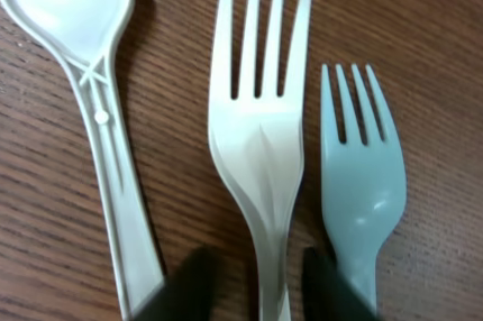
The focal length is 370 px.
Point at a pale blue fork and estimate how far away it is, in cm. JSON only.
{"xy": [363, 167], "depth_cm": 10.4}
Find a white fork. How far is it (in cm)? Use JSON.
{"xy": [255, 122], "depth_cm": 9.8}
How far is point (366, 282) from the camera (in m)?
0.108
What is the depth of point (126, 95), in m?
0.094
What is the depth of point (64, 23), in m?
0.081
